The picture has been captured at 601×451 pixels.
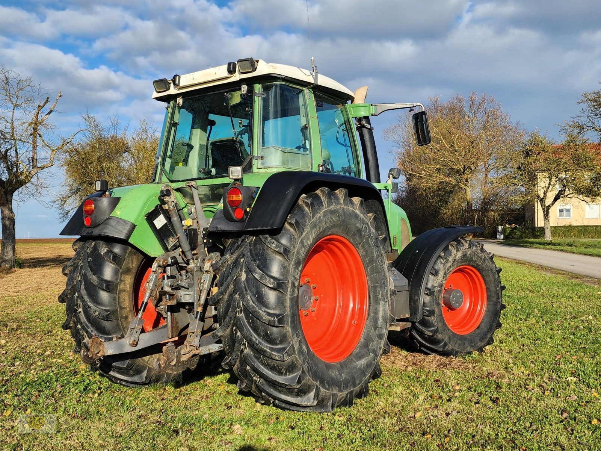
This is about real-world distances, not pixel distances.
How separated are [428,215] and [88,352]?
38.3 meters

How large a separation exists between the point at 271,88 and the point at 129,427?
2.88 meters

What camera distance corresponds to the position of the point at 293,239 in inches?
132

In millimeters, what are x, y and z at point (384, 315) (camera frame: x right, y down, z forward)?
(717, 771, 4113)

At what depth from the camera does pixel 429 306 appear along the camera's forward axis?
15.6 ft

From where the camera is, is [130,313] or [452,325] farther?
[452,325]

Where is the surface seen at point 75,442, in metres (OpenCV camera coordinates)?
(-1.53, 1.48, 3.27)

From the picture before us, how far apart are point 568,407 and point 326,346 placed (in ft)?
6.21

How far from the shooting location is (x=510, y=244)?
28.7 metres

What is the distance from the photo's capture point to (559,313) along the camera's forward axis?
7.26 meters

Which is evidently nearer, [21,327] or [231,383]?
[231,383]

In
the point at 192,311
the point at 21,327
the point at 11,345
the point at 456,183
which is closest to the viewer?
the point at 192,311

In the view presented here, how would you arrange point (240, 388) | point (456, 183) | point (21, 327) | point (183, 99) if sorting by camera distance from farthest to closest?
point (456, 183), point (21, 327), point (183, 99), point (240, 388)

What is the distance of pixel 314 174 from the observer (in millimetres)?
3580

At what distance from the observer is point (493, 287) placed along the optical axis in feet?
18.0

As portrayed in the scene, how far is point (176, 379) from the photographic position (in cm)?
435

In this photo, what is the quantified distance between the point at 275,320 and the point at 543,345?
12.4 ft

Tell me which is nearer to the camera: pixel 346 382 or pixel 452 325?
pixel 346 382

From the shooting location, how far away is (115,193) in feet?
14.1

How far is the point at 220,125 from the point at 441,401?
3.03m

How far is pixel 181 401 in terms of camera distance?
3.97 metres

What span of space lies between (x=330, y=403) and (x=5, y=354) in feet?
14.0

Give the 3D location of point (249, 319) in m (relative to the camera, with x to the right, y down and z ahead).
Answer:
(-0.34, 0.62, 3.18)
